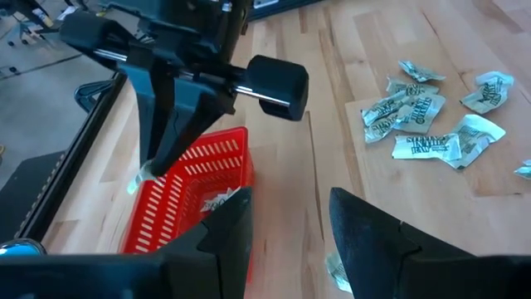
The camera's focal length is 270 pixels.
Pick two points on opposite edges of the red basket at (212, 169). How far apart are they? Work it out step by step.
Actual span ≈ 13.3 cm
Edges: (128, 229), (247, 146)
Span in the image = √((247 - 128)² + (229 - 146)²) = 145 px
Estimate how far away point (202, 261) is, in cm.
4.8
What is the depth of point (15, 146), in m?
2.281
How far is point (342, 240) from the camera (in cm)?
9.1
